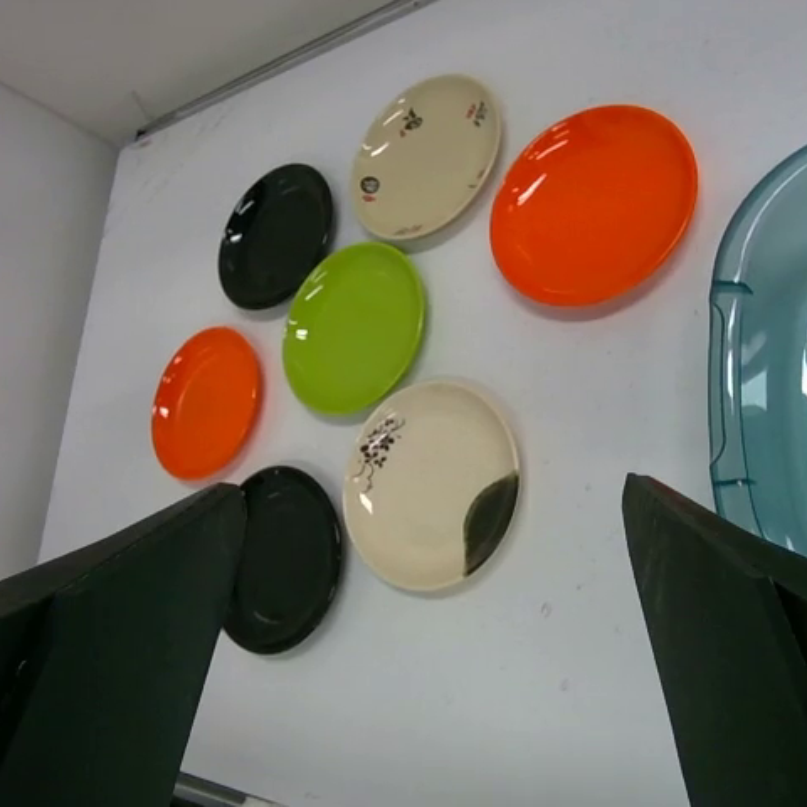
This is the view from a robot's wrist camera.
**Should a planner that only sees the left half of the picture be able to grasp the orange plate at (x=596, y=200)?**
no

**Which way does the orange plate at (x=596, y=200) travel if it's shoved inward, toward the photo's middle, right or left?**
left

